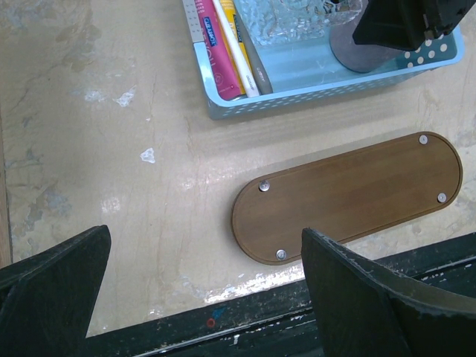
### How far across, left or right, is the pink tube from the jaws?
right: 1.4 cm

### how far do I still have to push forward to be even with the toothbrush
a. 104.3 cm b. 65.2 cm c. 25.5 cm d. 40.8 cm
c.

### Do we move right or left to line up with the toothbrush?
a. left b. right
b.

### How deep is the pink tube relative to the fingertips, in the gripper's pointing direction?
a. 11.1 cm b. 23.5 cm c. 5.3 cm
b.

